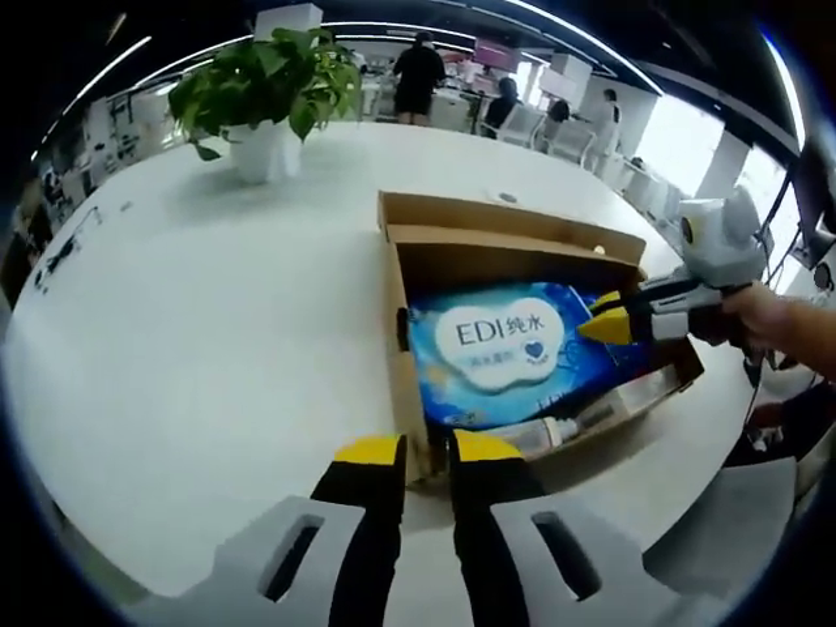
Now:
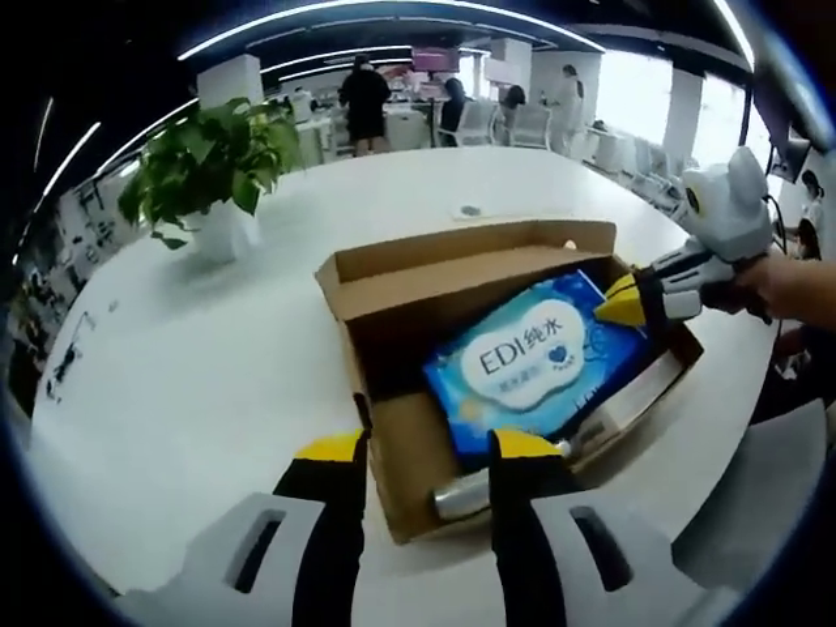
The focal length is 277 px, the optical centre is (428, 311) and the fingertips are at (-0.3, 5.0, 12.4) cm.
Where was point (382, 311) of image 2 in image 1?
[431, 244]
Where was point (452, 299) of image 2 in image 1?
[478, 258]
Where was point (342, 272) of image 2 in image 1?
[389, 214]
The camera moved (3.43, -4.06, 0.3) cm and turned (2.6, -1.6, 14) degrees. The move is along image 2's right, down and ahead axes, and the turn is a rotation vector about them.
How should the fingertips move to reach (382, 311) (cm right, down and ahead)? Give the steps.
Same point in image 1: (431, 244)
Lens distortion: small
With the camera's turn undone = (431, 244) rotated by (-2.6, 1.6, -14) degrees = (424, 257)
Shift in y = 257 - 311 = -54 px
Pixels from centre = 257 - 311 = -54 px
Depth = (focal length * move down - pixels from centre * move ahead) / shift = (277 * (-4.06) - (-54) * 0.3) / (-54) = (-1124.62 - (-16.2)) / (-54) = -1108.42 / (-54) = 20.5 cm
Right of the camera = (x - centre x) * depth / focal length = (382 - 428) * 20.5 / 277 = -3.4 cm
Down from the camera = (y - centre y) * depth / focal length = (311 - 311) * 20.5 / 277 = 0.0 cm
From the fingertips = (right, down, depth) - fingertips = (-3.4, 0.0, 20.5) - (-0.3, 5.0, 12.4) = (-3.1, -5.0, 8.1) cm
Is that point where the fingertips would close? no
